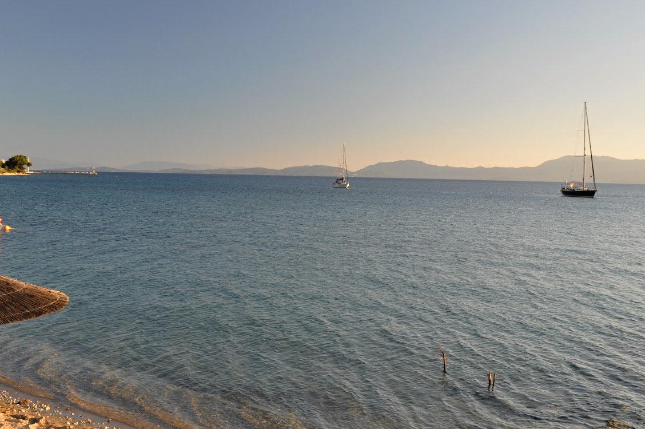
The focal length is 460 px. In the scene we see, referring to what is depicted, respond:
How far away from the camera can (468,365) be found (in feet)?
53.5

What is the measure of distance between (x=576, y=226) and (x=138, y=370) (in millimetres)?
68034

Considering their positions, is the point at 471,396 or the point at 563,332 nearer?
the point at 471,396

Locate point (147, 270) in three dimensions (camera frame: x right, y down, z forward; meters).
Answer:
(-11.09, 3.56, 27.87)

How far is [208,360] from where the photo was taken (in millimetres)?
15092

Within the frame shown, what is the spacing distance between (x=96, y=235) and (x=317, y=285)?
25.4 meters

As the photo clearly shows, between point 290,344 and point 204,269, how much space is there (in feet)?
45.4

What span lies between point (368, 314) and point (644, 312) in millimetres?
14131

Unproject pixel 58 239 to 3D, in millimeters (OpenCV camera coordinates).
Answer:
(-23147, 2295, 37726)

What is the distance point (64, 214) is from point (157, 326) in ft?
162

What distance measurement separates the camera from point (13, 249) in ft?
108

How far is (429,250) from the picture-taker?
41.3 meters

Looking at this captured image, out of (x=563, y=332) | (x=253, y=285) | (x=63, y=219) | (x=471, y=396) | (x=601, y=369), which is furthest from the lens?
(x=63, y=219)

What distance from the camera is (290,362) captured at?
609 inches

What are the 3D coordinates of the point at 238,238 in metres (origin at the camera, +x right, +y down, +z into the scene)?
(-8.39, 2.36, 44.08)

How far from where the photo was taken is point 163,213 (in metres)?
66.3

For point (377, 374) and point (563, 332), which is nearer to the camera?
point (377, 374)

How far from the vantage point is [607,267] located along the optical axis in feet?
121

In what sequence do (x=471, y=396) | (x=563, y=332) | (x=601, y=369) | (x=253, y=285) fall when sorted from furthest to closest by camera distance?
(x=253, y=285) > (x=563, y=332) > (x=601, y=369) > (x=471, y=396)

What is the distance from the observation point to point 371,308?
891 inches

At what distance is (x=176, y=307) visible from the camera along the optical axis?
20695 mm

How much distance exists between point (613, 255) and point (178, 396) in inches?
1661

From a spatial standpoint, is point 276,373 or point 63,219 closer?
point 276,373
